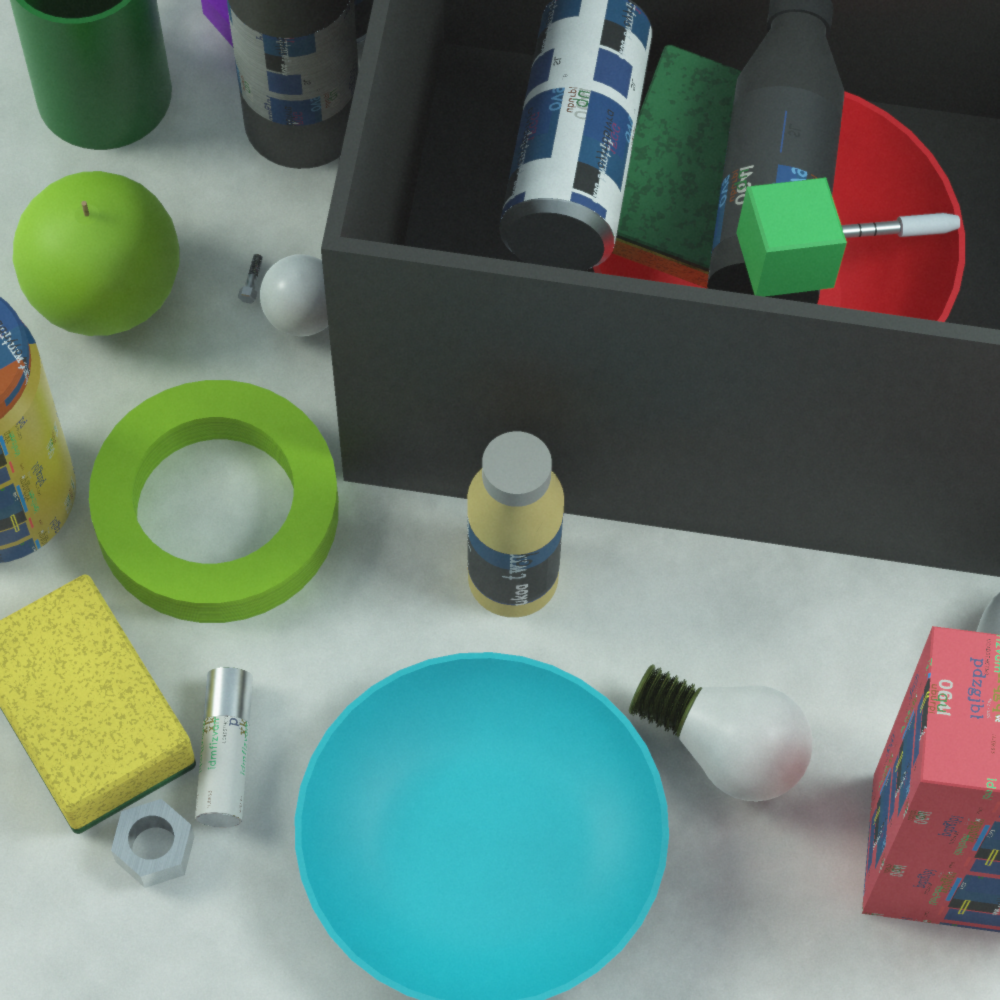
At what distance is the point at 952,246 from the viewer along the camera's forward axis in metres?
1.32

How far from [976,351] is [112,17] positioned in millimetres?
453

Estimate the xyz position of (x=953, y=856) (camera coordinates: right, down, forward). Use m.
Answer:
(0.188, 0.148, 1.146)

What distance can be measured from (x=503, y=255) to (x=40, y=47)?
247mm

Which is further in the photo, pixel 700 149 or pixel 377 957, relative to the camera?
pixel 700 149

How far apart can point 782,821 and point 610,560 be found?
150mm

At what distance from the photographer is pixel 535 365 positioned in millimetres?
1185

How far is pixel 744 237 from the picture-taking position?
3.953ft

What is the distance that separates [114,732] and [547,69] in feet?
1.19

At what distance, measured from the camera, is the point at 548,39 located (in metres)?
1.29

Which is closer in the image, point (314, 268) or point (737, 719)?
point (737, 719)

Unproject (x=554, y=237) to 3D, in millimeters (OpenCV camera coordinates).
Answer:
(25, -119, 1248)

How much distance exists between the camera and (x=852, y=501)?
4.121ft

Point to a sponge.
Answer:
(677,166)

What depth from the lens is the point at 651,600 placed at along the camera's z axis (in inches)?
51.09

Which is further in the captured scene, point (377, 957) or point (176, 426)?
point (176, 426)

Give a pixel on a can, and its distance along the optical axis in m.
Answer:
(576, 133), 1.251 m

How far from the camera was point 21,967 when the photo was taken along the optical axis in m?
1.22

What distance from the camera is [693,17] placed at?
4.500 ft
